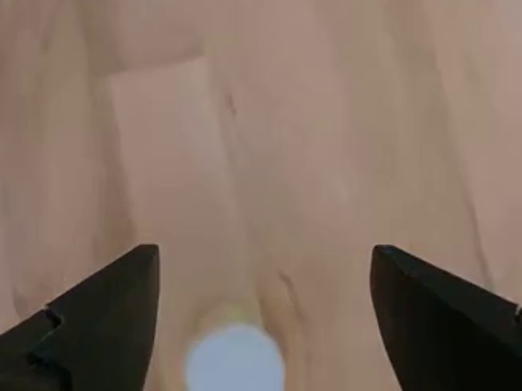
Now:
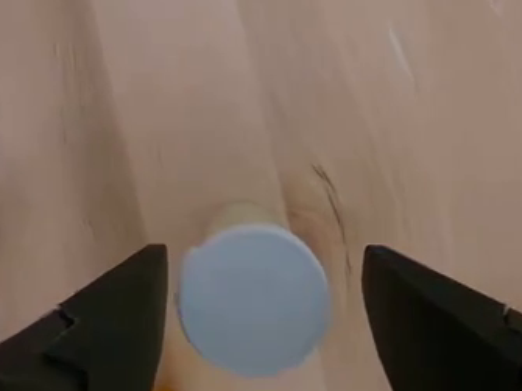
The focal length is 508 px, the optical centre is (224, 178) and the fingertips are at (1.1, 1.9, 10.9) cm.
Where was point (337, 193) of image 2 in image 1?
[297, 296]
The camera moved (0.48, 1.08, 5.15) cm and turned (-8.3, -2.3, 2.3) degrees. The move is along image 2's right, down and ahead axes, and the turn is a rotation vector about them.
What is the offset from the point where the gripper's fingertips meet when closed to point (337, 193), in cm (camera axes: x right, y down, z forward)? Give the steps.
In image 1: (297, 296)
Lens distortion: small
With the camera's turn undone = (297, 296) rotated by (8.3, 2.3, -2.3) degrees = (319, 218)
Disparity in y = 218 - 193 = 25 px
Pixels from centre = 218 - 178 = 40 px
Depth = (focal length * move down - pixels from centre * move ahead) / disparity = (508 * 1.08 - 40 * 5.15) / 25 = (548.64 - 206) / 25 = 342.64 / 25 = 13.7 cm
Right of the camera = (x - centre x) * depth / focal length = (337 - 224) * 13.7 / 508 = 3.0 cm
Down from the camera = (y - centre y) * depth / focal length = (193 - 178) * 13.7 / 508 = 0.4 cm
Offset = (right, down, depth) - fingertips = (3.0, 0.4, 13.7) - (1.1, 1.9, 10.9) = (1.9, -1.5, 2.8) cm
Would closing now pinch that exact spot? no
